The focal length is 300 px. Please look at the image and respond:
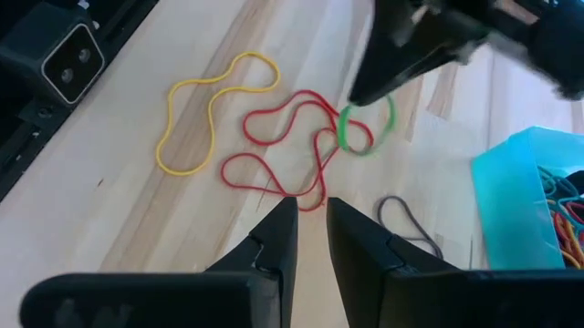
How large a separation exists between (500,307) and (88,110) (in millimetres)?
256

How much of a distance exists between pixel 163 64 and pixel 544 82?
0.49 m

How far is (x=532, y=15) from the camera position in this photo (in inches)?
5.70

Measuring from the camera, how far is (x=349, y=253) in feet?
0.27

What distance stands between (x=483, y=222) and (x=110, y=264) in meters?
0.33

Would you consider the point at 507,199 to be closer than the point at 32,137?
No

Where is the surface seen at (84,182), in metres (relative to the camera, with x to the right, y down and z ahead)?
(-0.141, 0.014, 0.201)

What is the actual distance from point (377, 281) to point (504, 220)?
281 millimetres

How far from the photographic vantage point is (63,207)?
19.4 centimetres

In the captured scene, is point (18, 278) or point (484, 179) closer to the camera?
point (18, 278)

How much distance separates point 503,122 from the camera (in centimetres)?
36.0

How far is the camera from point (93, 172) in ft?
0.67

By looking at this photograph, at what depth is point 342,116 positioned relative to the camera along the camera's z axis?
0.29m

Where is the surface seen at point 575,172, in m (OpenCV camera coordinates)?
(0.332, 0.012, 0.343)

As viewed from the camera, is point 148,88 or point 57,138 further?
point 148,88

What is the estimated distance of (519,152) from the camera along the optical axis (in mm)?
268

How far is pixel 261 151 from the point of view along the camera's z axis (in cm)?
24.9

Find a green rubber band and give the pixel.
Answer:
[366,123]
